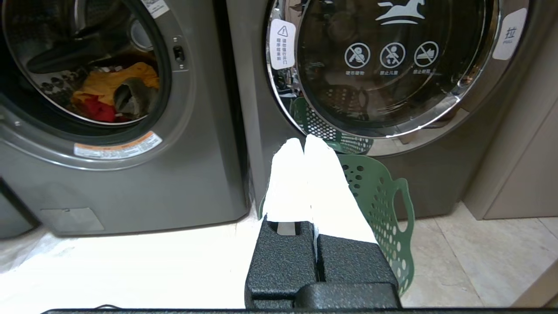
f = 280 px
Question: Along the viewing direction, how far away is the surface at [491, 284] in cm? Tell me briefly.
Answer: Roughly 77.8 centimeters.

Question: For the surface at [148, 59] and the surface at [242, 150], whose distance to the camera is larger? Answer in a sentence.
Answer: I'd go with the surface at [148, 59].

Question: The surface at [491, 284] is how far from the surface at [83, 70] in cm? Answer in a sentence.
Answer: The distance is about 148.3 centimeters.

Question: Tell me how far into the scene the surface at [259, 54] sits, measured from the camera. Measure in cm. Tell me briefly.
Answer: 60.3 centimeters from the camera.

